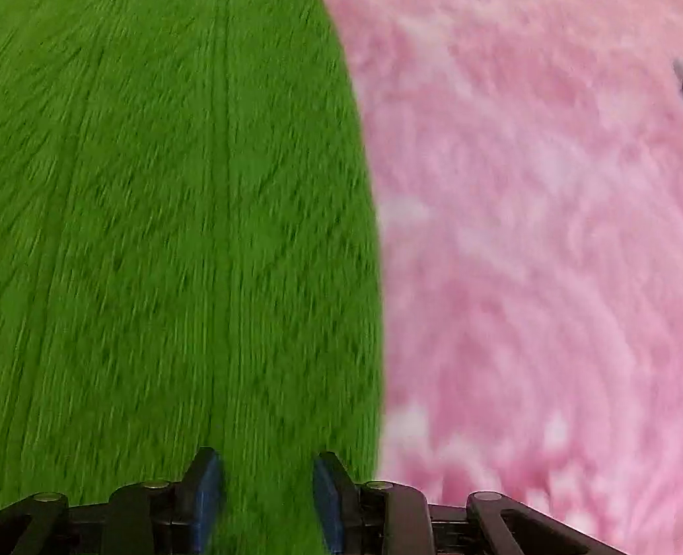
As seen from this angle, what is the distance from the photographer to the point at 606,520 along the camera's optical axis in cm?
16.8

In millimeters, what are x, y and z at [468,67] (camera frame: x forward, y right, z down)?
(287, 83, -134)

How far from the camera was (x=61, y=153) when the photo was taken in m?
0.196

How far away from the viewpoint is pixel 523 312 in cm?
20.3

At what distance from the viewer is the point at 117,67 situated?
22.5cm

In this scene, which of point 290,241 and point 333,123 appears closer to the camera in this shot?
point 290,241

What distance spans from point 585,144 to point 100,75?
0.281 meters

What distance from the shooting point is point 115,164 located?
0.197m

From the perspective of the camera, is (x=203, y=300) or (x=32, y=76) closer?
(x=203, y=300)

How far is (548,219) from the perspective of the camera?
23.3 cm

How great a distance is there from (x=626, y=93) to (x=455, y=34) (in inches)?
5.86

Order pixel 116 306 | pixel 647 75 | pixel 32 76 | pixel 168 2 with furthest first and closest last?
pixel 647 75 → pixel 168 2 → pixel 32 76 → pixel 116 306

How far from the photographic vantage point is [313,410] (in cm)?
16.3

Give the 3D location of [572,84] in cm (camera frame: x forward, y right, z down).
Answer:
(30.9, 16.9, -14.2)

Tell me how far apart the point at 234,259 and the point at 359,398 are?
0.227 feet

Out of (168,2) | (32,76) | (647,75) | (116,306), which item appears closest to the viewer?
(116,306)

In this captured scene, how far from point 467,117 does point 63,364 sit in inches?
9.20

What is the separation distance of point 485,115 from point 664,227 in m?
0.129

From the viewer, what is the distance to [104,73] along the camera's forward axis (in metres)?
0.222

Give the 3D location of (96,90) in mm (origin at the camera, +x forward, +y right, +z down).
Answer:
(216, -119, -100)

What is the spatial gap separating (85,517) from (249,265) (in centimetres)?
11.8

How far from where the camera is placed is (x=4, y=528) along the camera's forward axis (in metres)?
0.063

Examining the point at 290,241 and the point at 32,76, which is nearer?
the point at 290,241
